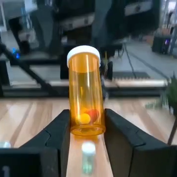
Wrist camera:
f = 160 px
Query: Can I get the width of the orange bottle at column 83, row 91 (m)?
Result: My estimate is 0.023 m.
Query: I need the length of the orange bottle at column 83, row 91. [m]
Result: Maybe 0.067 m.
